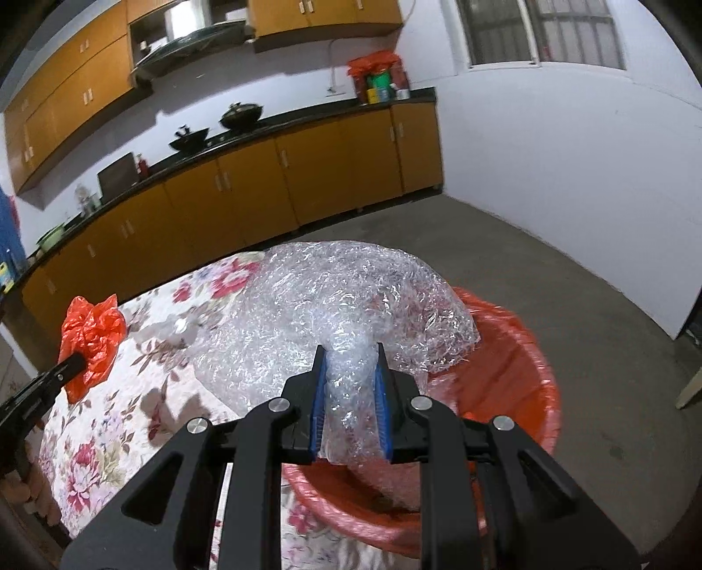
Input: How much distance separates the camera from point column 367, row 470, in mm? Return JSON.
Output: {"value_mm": 263}
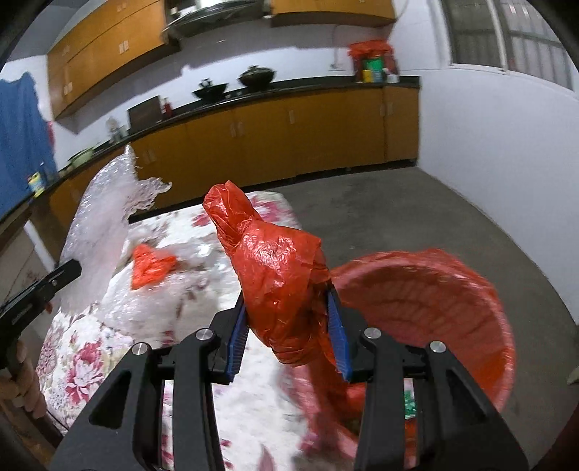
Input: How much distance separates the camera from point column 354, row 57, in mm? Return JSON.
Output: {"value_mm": 1547}
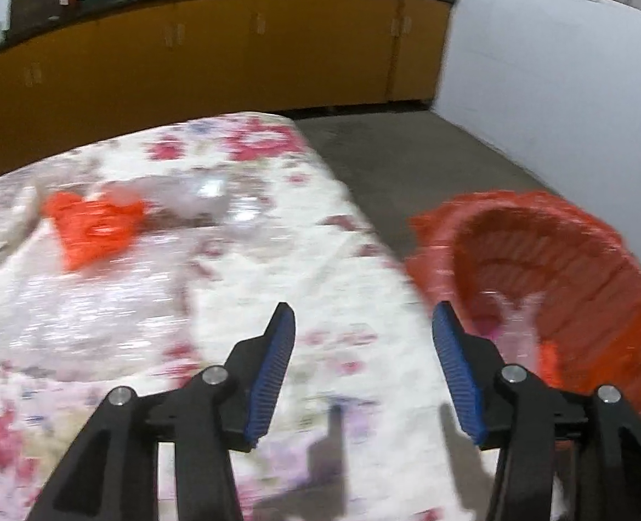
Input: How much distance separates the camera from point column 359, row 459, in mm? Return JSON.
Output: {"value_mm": 149}
